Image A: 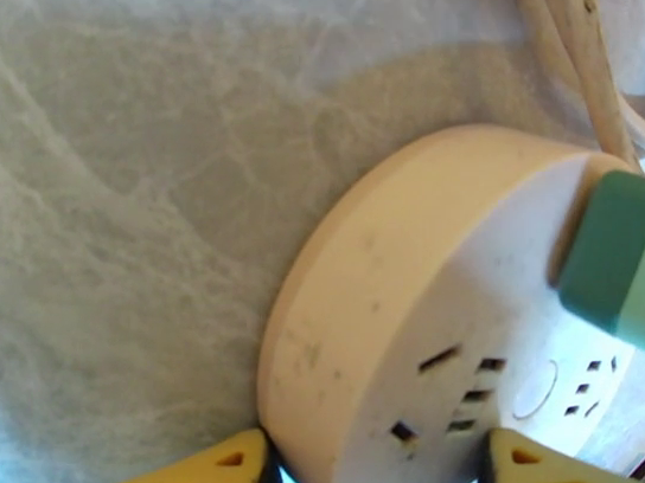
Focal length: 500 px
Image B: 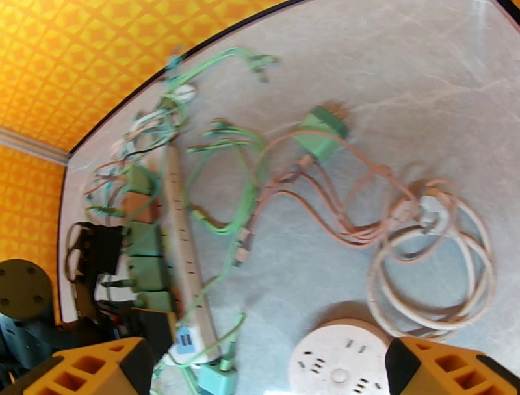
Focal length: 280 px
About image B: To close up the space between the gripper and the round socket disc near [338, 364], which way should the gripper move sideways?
right

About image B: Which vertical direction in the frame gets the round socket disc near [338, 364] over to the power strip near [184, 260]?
up

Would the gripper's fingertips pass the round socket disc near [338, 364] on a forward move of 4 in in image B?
yep

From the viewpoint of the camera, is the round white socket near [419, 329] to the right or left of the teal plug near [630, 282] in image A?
left

